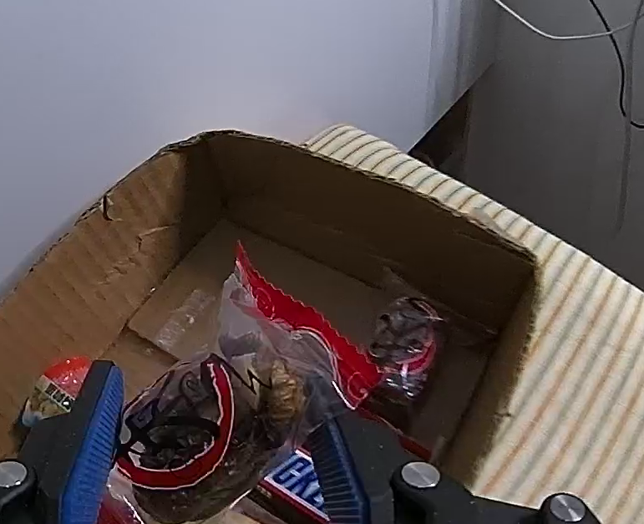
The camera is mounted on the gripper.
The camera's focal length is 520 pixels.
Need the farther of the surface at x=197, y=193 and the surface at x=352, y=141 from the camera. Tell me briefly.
I'd go with the surface at x=352, y=141.
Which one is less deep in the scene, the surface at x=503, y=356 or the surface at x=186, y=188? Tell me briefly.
The surface at x=503, y=356 is nearer the lens.
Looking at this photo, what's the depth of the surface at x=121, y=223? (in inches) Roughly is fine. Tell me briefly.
That's 8 in.
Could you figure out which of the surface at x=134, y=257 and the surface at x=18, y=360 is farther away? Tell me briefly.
Looks like the surface at x=134, y=257.
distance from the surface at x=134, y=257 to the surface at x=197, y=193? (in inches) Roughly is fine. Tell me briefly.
approx 2 in
